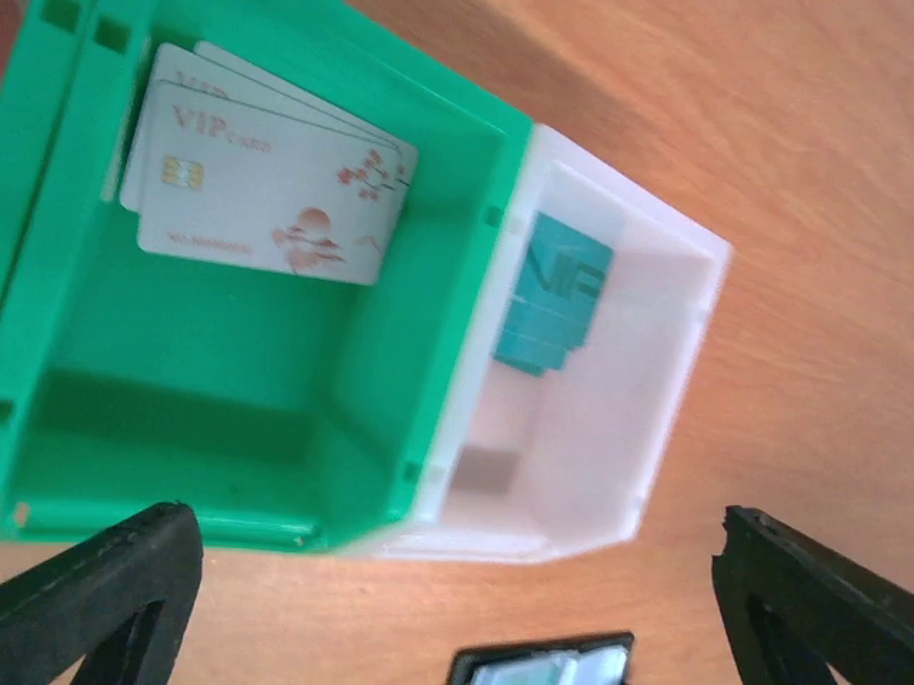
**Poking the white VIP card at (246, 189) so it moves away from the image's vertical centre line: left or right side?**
right

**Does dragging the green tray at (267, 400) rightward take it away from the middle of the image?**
no

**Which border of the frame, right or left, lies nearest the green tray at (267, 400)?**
left

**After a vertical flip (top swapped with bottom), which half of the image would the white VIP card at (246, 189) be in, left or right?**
left

